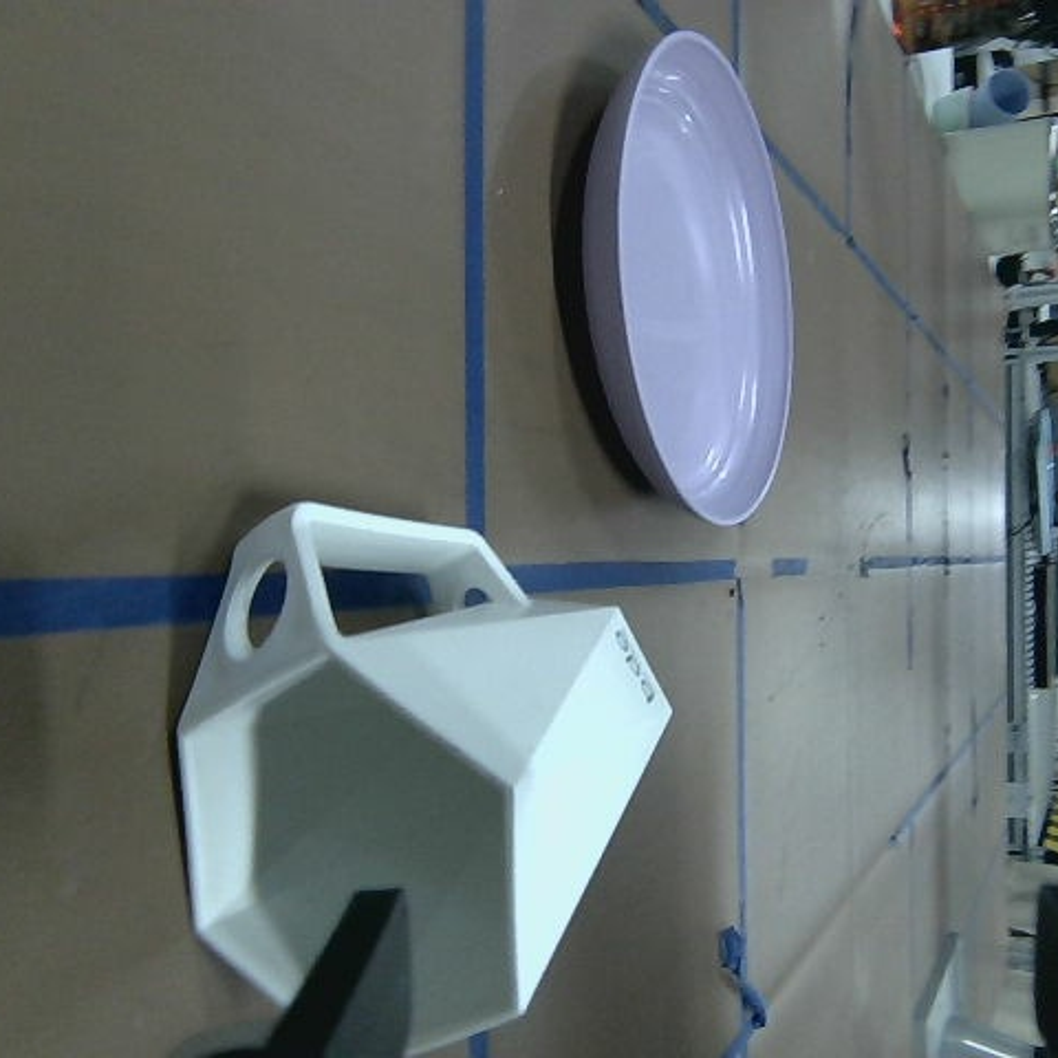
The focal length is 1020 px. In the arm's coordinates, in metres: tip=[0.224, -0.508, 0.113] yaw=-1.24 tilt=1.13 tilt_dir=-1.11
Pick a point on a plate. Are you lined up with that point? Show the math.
Plate: at (682, 221)
Going straight down, the gripper lands at: (491, 864)
Error right in the image ≈ 0.256 m
Error up in the image ≈ 0.198 m
Image right, in the arm's axes = (cos(yaw), sin(yaw)) = (cos(-1.24), sin(-1.24)) = (0.325, -0.946)
Image up, in the arm's axes = (-sin(yaw), cos(yaw)) = (0.946, 0.325)
Move = error right * image right + error up * image up = 0.256 * (0.325, -0.946) + 0.198 * (0.946, 0.325) = (0.271, -0.178) m
New position = tip + move = (0.224, -0.508) + (0.271, -0.178) = (0.495, -0.686) m
Distance to move = sqrt(0.271^2 + (-0.178)^2) = 0.324 m
Lined up (within 0.02 m)? 0.324 >= 0.02, so no
